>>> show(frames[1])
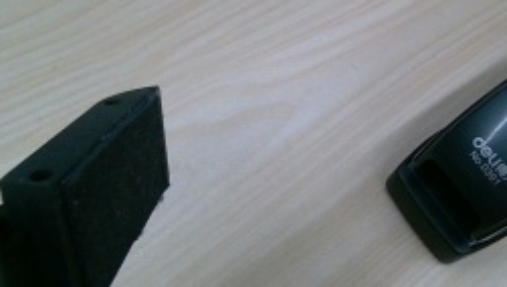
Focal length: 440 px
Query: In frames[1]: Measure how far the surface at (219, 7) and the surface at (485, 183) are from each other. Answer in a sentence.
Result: The Euclidean distance from the surface at (219, 7) to the surface at (485, 183) measures 163 mm.
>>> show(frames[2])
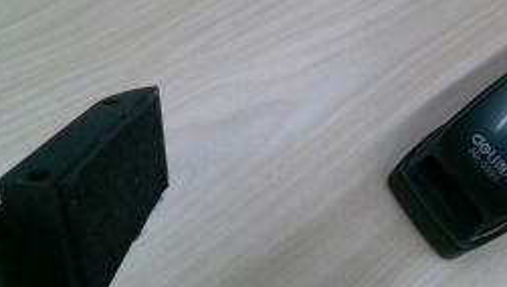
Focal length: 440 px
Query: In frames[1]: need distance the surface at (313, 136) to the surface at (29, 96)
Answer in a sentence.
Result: The surface at (313, 136) and the surface at (29, 96) sit about 133 mm from each other.
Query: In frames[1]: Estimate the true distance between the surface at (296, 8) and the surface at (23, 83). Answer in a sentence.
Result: The straight-line distance between the surface at (296, 8) and the surface at (23, 83) is 139 mm.
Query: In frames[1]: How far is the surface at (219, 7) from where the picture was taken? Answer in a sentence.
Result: The distance between the camera and the surface at (219, 7) comes out to 240 mm.
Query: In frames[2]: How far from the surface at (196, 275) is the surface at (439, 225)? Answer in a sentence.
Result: The 3D distance between the surface at (439, 225) and the surface at (196, 275) comes to 100 mm.
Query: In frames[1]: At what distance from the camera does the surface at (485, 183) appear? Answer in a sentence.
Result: Seen from the camera, the surface at (485, 183) lies at a depth of 156 mm.
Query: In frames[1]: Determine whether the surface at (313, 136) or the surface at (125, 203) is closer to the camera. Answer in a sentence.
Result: Between the surface at (313, 136) and the surface at (125, 203), the one that comes first in depth is the surface at (125, 203).
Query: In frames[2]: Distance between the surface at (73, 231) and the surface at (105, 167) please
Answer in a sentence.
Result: As the crow flies, the surface at (73, 231) to the surface at (105, 167) is 12 mm.
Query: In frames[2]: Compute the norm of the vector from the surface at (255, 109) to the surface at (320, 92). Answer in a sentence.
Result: Going straight from the surface at (255, 109) to the surface at (320, 92) covers 34 mm.
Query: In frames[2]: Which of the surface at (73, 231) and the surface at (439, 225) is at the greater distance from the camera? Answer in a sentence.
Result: Ranking the surface at (73, 231) and the surface at (439, 225) by depth, the farther comes out as the surface at (439, 225).
